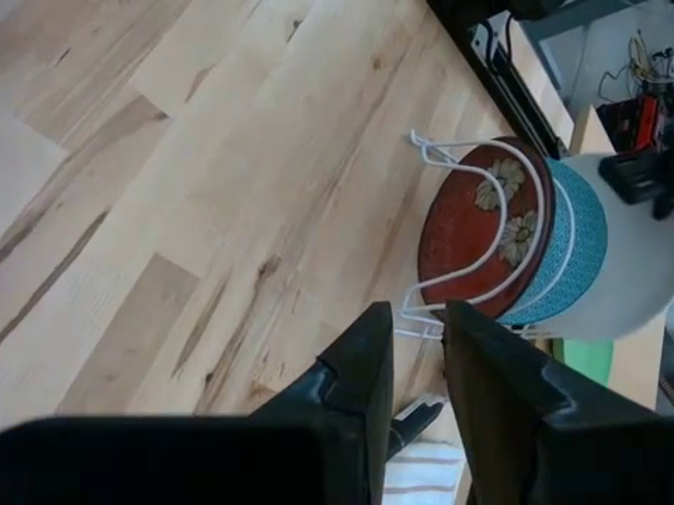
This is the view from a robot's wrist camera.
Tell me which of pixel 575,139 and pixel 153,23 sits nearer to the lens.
pixel 153,23
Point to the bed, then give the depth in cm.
no bed in view
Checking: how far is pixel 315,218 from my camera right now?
roughly 48.3 cm
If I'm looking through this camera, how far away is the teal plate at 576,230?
roughly 48.0 cm
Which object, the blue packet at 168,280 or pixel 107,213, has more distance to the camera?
not in view
